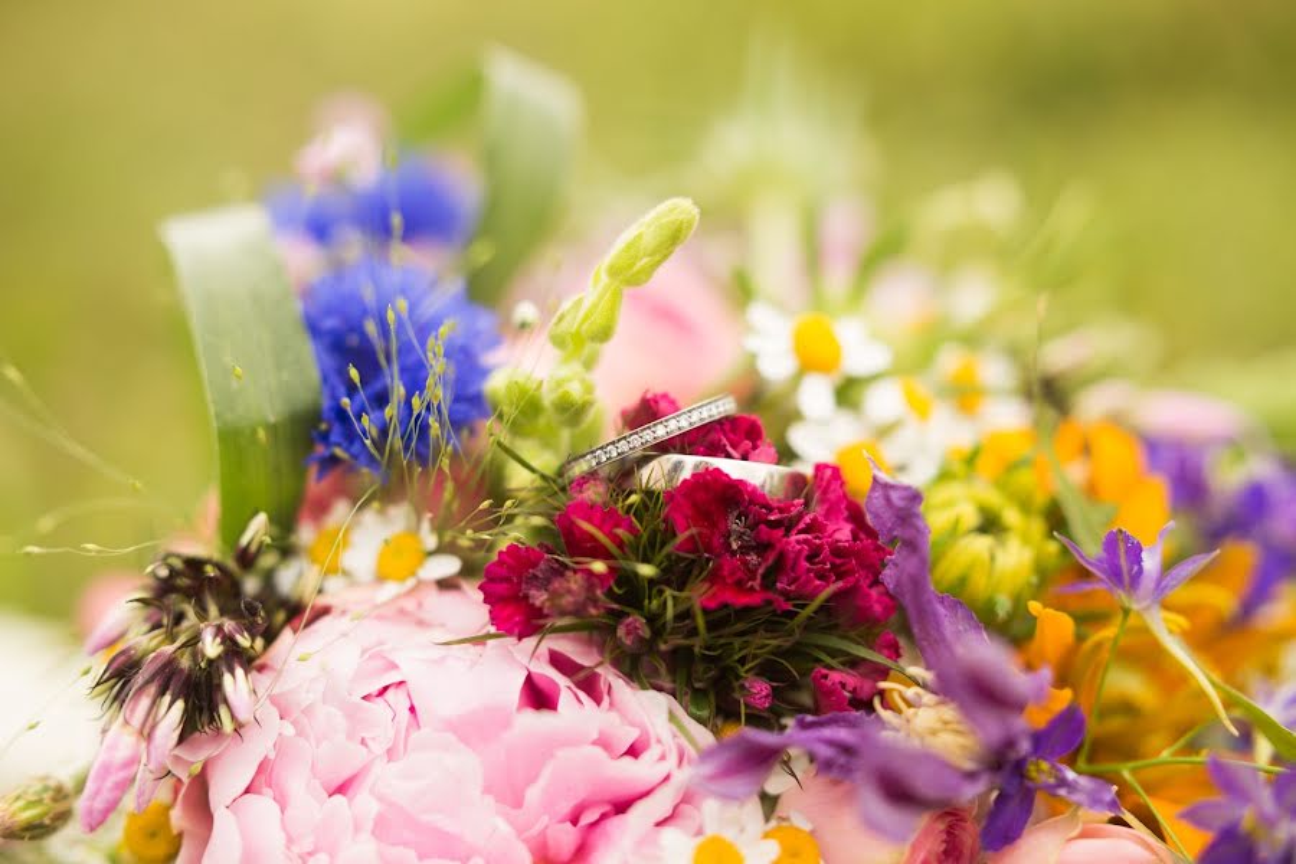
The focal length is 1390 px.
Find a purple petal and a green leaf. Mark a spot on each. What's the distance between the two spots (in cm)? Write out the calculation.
Purple petal: pixel (949, 624), depth ≈ 14.4 cm
Green leaf: pixel (248, 360), depth ≈ 16.6 cm
Gap in the image plane ≈ 8.4 cm
Depth gap = 16.6 - 14.4 = 2.2 cm
Distance = √(gap in the image plane² + depth gap²) = √(8.4² + 2.2²) = 8.7 cm
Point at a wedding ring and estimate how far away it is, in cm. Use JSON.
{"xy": [650, 435], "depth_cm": 14.7}
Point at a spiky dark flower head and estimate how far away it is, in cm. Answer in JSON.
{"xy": [182, 664], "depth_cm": 14.6}
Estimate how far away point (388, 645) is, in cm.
15.4
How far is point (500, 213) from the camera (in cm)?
22.7
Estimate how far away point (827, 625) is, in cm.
15.2
